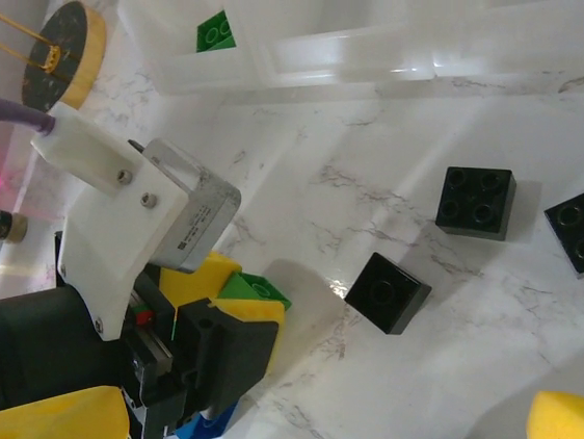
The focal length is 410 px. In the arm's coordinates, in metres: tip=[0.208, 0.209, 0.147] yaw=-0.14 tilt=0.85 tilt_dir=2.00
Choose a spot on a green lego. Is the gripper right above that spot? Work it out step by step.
Green lego: at (215, 35)
Going straight down, the gripper lands at: (470, 384)
Gap right in the image ~ -0.175 m
Gap up in the image ~ 0.271 m
Image right, in the arm's axes = (cos(yaw), sin(yaw)) = (cos(-0.14), sin(-0.14)) = (0.990, -0.140)
Image up, in the arm's axes = (-sin(yaw), cos(yaw)) = (0.140, 0.990)
Move = gap right * image right + gap up * image up = -0.175 * (0.990, -0.140) + 0.271 * (0.140, 0.990) = (-0.135, 0.293) m
New position = tip + move = (0.208, 0.209) + (-0.135, 0.293) = (0.073, 0.502) m
Length of the move = sqrt((-0.135)**2 + 0.293**2) = 0.323 m
Lined up (within 0.02 m)? 0.323 >= 0.02, so no
